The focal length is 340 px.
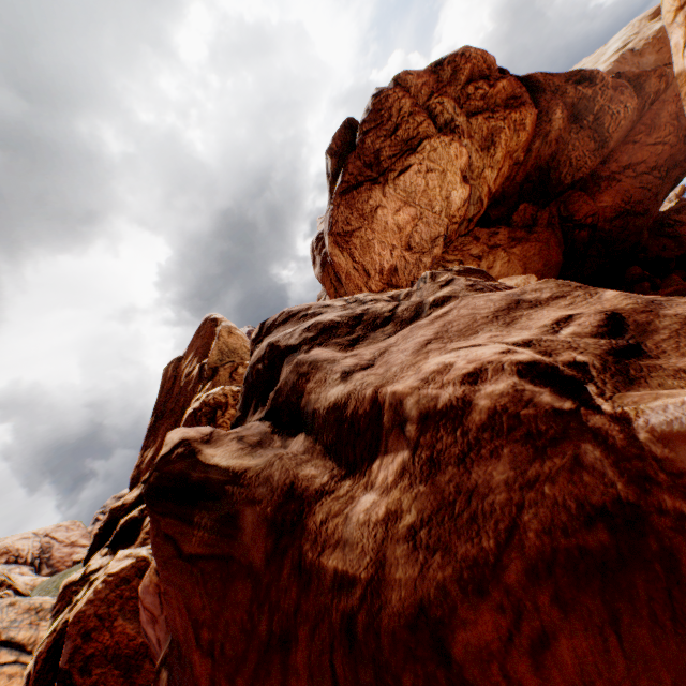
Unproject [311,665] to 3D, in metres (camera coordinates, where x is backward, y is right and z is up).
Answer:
(-4.86, -0.45, -4.57)

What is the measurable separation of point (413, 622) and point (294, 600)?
7.47 ft

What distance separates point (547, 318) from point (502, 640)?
15.5ft

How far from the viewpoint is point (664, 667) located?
2.85 meters

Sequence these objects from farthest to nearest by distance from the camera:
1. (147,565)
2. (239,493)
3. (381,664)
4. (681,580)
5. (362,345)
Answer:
1. (147,565)
2. (362,345)
3. (239,493)
4. (381,664)
5. (681,580)

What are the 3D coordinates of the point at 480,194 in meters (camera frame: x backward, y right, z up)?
(-28.75, 11.54, 12.44)

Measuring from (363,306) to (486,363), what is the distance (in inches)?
312

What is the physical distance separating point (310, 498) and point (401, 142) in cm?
2907

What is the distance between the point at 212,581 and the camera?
6.18 m

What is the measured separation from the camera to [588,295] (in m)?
6.74

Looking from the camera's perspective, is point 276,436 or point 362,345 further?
point 362,345

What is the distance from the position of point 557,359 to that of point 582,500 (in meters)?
1.78

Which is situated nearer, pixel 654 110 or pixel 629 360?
pixel 629 360

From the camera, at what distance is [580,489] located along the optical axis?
3426 millimetres

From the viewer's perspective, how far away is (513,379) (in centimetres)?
442

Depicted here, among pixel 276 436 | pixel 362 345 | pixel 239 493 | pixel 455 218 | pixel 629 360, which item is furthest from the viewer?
pixel 455 218

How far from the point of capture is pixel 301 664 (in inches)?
197

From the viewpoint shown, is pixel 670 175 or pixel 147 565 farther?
pixel 670 175

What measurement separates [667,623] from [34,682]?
2239 centimetres

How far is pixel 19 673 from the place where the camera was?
2497cm

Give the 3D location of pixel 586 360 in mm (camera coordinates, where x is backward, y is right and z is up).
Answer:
(-4340, 3085, -224)

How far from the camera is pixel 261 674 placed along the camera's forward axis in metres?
5.32

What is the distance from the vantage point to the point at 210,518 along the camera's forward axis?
6.74 meters
